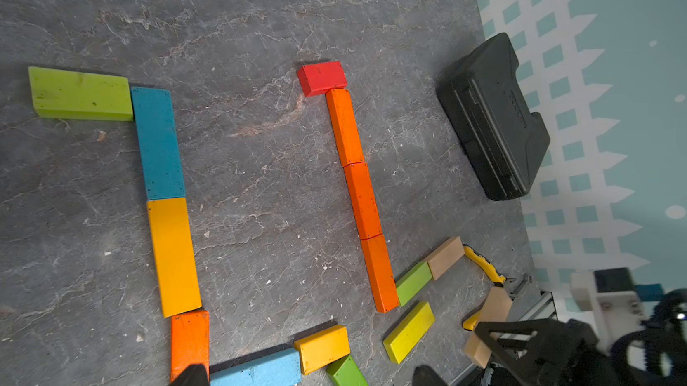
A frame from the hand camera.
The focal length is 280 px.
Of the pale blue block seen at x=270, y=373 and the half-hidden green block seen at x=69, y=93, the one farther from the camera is the pale blue block.
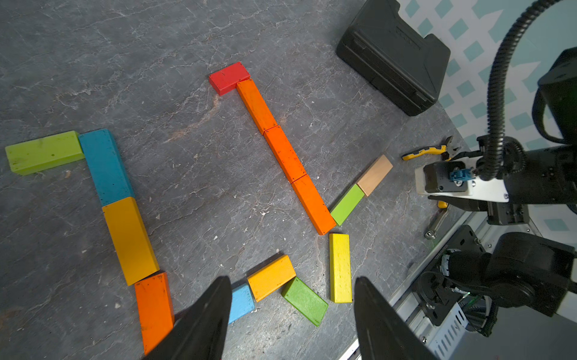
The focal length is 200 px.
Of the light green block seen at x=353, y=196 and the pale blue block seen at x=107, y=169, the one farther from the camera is the light green block.
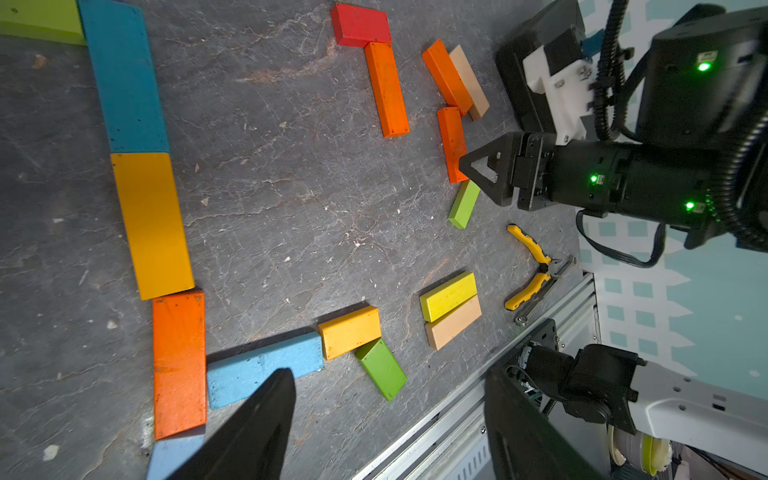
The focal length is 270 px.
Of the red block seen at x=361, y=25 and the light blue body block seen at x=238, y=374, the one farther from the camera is the red block.
